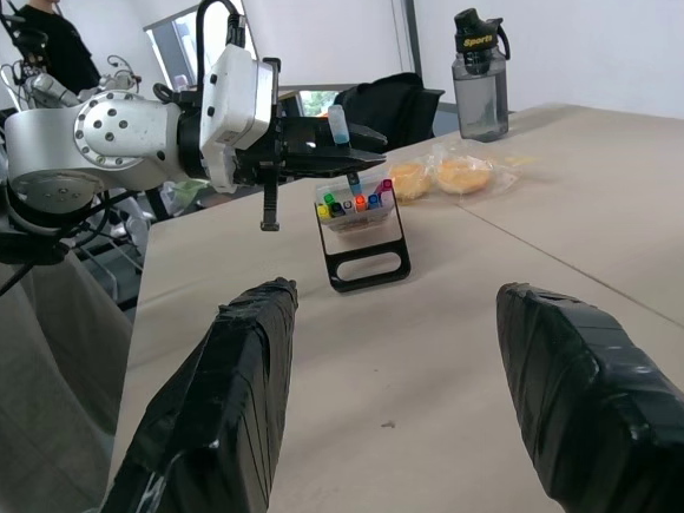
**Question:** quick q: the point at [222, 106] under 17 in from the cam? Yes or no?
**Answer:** Yes

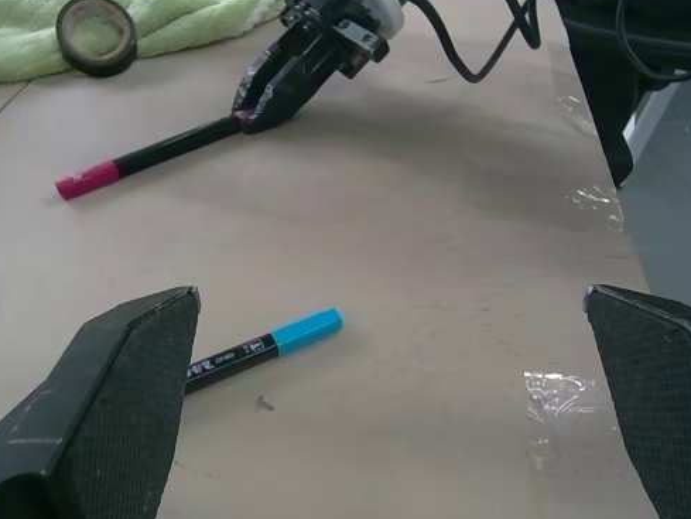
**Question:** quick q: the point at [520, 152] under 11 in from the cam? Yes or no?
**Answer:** No

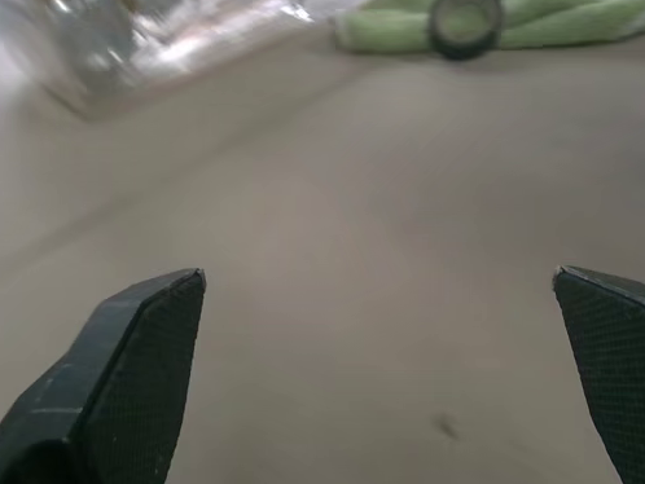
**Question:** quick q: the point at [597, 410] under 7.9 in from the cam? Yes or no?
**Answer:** Yes

